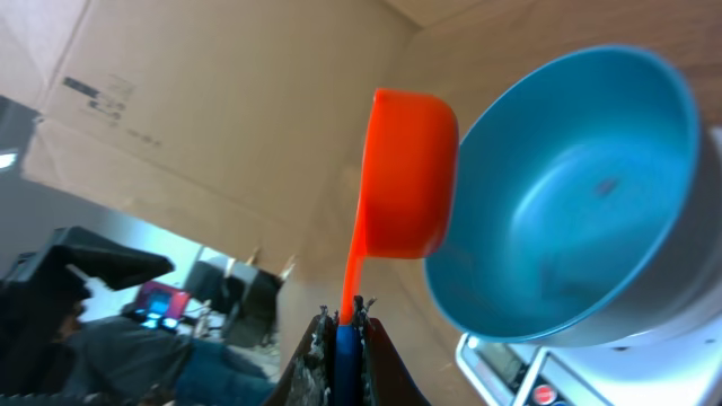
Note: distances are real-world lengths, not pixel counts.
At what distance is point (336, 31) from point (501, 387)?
33.08 inches

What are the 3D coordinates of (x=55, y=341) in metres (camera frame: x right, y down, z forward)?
(-0.220, 0.102, 0.264)

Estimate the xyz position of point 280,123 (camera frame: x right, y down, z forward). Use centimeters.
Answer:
(-20.0, -20.0, 94.1)

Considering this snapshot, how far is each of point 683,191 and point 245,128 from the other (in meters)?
0.920

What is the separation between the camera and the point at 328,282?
0.714 m

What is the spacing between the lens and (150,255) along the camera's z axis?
0.920 feet

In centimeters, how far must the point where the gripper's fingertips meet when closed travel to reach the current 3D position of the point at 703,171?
13.5

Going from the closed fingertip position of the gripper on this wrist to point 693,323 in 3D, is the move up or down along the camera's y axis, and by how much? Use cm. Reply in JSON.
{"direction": "down", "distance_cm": 2.2}

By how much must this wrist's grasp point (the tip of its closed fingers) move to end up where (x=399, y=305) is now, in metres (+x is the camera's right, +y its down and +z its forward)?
(0.052, 0.094, 0.359)

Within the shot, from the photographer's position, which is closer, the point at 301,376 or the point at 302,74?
the point at 301,376

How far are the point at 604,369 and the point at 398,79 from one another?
2.528 ft

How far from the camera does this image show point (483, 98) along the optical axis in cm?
48.9

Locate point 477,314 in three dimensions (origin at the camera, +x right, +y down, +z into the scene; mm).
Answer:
(72, 68, 219)

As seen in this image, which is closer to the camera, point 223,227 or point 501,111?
point 501,111

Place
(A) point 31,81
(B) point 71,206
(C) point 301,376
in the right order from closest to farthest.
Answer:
(C) point 301,376
(A) point 31,81
(B) point 71,206

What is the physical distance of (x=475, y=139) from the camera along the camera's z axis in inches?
10.73

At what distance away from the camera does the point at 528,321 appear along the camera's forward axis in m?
0.218

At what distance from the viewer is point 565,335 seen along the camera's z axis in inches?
6.01

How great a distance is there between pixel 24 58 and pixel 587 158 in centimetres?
109.6

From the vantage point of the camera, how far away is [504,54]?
48.8 cm

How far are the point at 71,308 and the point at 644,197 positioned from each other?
39.7 centimetres

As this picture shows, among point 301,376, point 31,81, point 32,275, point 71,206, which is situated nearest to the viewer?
point 301,376

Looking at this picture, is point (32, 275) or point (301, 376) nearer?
point (301, 376)

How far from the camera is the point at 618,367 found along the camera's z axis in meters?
0.194

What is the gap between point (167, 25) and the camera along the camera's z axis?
2.708 ft

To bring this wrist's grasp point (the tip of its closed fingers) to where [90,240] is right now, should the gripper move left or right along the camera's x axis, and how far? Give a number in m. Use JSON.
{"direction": "left", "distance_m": 0.200}

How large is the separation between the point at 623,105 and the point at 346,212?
2.005 feet
